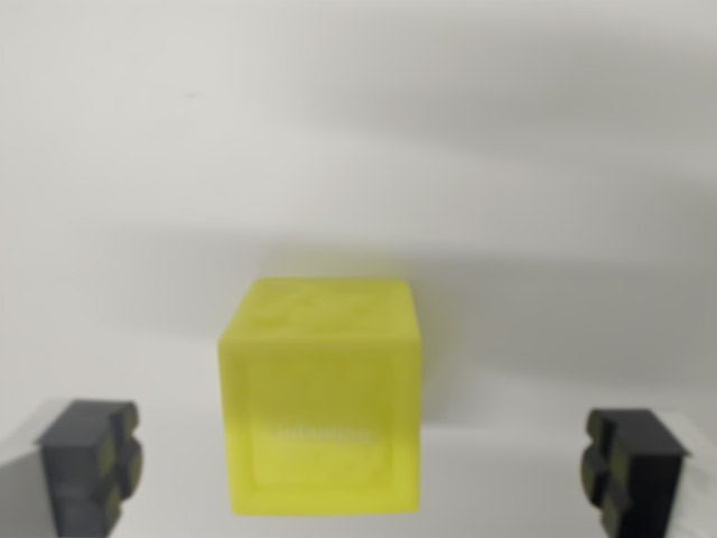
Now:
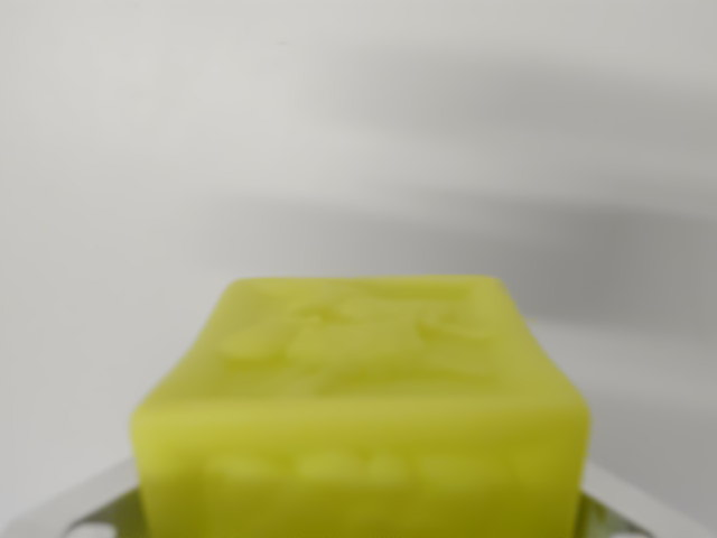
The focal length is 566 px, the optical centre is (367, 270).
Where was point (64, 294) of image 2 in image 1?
out of view
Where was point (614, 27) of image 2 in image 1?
[697, 63]
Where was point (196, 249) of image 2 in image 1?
[89, 386]
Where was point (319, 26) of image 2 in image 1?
[252, 69]
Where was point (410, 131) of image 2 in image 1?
[393, 218]
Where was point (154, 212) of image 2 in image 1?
[23, 337]
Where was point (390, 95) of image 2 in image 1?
[362, 168]
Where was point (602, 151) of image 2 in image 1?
[676, 242]
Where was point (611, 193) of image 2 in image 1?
[688, 299]
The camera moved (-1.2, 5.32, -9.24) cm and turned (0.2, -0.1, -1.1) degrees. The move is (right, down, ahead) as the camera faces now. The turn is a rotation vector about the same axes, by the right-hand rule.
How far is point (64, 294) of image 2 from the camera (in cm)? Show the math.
Same point in image 1: out of view, so can't triangulate
Depth ~ 31.1 cm
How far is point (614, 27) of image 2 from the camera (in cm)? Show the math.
Same point in image 1: (697, 63)
Lens distortion: small
With the camera's turn undone = (697, 63) rotated by (-0.2, 0.1, 1.1) degrees = (702, 71)
Disparity in x = 702 - 614 = 88 px
Pixels from centre = 702 - 367 = 335 px
Depth = (focal length * move right - pixels from centre * move ahead) / disparity = (566 * (-1.2) - 335 * (-9.24)) / 88 = (-679.2 - (-3095.4)) / 88 = 2416.2 / 88 = 27.5 cm
